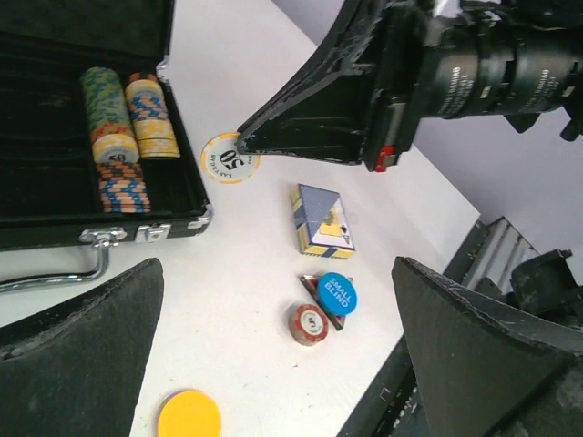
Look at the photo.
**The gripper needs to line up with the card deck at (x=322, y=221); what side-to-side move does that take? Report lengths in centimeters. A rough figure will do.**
5 centimeters right

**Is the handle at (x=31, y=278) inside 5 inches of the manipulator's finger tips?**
no

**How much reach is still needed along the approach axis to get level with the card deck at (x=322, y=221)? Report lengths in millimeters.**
218 millimeters

